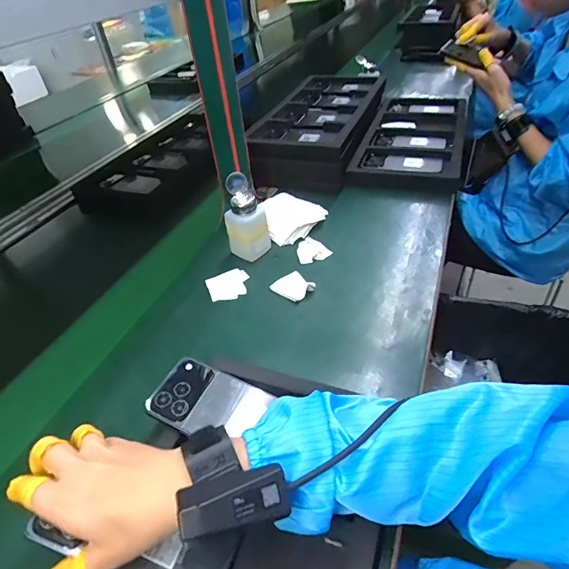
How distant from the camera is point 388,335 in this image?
51.5 cm

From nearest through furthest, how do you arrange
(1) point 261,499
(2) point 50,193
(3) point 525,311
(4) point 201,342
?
(1) point 261,499, (4) point 201,342, (3) point 525,311, (2) point 50,193

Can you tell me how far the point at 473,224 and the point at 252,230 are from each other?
1.953 feet

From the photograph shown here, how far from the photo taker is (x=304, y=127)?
0.85m

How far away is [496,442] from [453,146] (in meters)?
0.75

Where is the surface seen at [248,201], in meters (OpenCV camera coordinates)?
(-0.054, -0.124, 0.597)

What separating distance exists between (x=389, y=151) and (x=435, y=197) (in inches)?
6.53

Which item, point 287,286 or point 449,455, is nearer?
point 449,455

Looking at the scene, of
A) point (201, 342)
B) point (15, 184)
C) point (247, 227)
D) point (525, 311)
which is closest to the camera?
point (201, 342)

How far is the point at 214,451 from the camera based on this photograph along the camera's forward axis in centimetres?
28.8

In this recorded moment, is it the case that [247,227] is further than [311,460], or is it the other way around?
[247,227]

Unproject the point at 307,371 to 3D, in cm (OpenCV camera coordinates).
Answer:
(2.9, 10.9, 49.8)

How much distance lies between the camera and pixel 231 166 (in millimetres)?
658

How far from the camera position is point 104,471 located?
293mm

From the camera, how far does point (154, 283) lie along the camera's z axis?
60.4 centimetres

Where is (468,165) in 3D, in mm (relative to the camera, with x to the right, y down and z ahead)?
(728, -471, 1572)

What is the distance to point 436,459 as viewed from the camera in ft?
0.89

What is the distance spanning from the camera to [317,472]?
0.28m

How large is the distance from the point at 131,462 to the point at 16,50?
2.30 m

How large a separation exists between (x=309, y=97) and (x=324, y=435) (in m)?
0.92

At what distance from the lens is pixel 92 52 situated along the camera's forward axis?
2006mm

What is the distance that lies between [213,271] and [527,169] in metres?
0.67

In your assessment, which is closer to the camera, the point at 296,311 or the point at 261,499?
the point at 261,499
